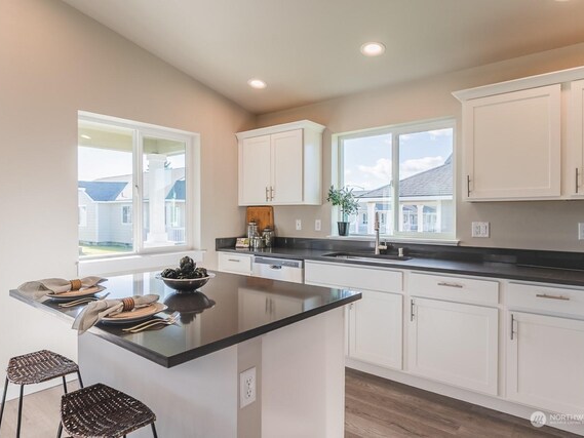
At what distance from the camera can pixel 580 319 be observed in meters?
2.15

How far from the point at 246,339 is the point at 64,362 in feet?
3.76

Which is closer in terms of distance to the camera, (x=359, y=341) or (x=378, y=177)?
(x=359, y=341)

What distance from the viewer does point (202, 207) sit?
3.89 metres

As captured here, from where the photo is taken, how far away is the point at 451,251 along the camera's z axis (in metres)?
3.11

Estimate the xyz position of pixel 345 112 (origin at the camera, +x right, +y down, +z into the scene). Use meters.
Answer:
(0.53, -1.06, 3.73)

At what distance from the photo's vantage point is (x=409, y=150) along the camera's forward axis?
11.4 feet

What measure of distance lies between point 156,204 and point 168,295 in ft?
7.11

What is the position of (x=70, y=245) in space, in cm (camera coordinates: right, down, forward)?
(-174, 21, 288)

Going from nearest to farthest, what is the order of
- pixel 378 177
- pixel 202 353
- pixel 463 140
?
1. pixel 202 353
2. pixel 463 140
3. pixel 378 177

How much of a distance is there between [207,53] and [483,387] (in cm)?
333

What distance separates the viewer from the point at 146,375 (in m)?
1.64

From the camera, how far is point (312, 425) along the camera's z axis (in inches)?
65.0

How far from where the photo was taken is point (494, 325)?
241 cm

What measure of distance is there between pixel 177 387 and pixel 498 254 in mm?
2505

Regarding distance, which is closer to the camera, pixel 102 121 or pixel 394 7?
pixel 394 7

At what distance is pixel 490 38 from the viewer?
8.59ft

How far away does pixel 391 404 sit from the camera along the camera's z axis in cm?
256

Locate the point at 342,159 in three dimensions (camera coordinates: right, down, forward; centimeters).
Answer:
(52, -62, 390)

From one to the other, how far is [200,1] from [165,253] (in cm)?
222

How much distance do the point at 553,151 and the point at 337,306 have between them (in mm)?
1882

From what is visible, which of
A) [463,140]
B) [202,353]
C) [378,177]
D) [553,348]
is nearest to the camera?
[202,353]

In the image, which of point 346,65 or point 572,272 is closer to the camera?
point 572,272
